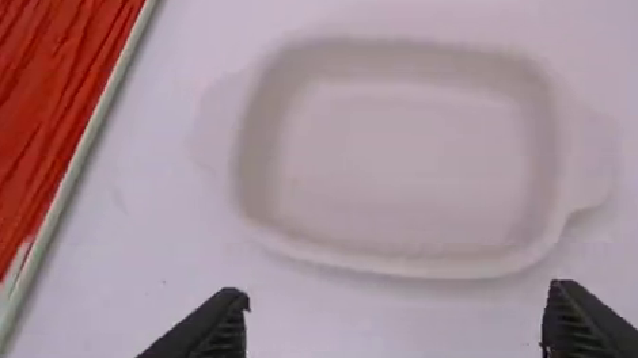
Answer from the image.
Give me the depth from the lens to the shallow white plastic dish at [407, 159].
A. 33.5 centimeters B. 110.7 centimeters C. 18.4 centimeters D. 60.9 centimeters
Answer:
A.
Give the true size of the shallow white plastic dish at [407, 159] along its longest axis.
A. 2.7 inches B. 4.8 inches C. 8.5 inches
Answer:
C.
